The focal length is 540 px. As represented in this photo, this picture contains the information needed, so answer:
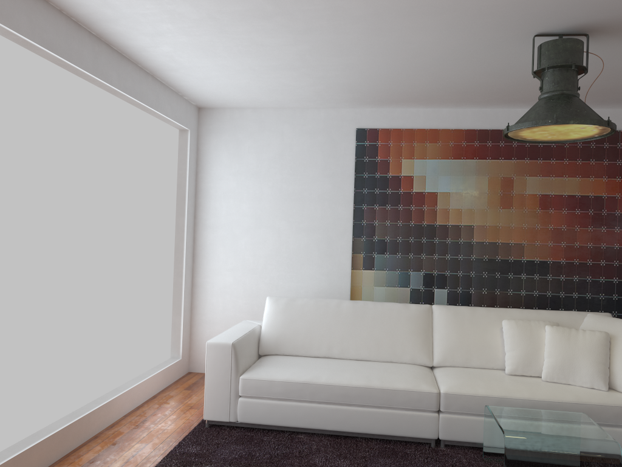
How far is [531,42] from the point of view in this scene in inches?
124

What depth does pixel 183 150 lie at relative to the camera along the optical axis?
4.92m

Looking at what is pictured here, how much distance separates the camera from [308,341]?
406 centimetres

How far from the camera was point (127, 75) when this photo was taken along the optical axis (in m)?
3.71

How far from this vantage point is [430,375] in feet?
12.2

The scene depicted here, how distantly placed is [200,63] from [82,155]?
3.15 metres

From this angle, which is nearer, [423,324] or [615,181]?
[423,324]

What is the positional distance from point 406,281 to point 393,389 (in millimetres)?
1545

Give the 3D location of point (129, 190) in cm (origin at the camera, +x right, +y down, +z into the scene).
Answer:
(-218, -52, 648)

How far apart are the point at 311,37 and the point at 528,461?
2.59m

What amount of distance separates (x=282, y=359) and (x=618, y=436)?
221cm

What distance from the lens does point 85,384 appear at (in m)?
5.89

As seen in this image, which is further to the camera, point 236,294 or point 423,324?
point 236,294

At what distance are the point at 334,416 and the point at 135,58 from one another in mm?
2762

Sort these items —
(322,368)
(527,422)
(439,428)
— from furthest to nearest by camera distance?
(322,368), (439,428), (527,422)

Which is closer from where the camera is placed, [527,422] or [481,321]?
[527,422]

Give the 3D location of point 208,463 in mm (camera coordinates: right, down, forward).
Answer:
(-578, 1298, 3041)

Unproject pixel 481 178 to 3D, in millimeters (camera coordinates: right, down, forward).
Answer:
(1502, -485, 4749)

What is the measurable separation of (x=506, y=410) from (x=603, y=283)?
2095 millimetres

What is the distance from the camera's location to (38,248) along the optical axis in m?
6.08

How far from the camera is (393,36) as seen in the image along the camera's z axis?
3.14 meters

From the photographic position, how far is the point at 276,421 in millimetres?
3525

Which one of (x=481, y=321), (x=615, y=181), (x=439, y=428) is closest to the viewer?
(x=439, y=428)
